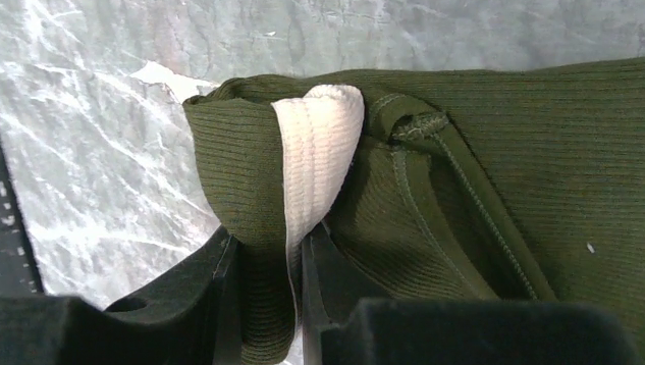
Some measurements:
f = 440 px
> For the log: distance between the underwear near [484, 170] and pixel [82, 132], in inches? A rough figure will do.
7
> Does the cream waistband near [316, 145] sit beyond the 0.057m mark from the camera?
Yep
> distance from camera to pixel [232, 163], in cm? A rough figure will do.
11
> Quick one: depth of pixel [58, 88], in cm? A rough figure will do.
19
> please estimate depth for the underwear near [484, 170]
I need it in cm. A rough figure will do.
12
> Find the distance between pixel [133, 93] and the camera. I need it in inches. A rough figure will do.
7
